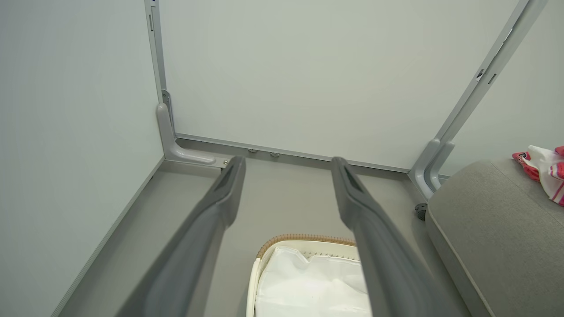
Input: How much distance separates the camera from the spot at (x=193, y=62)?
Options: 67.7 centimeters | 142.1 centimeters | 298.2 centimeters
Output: 67.7 centimeters
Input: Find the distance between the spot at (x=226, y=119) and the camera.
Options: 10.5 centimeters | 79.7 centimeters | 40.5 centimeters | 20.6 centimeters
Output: 79.7 centimeters
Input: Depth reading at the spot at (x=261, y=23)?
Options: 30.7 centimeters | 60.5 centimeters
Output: 60.5 centimeters
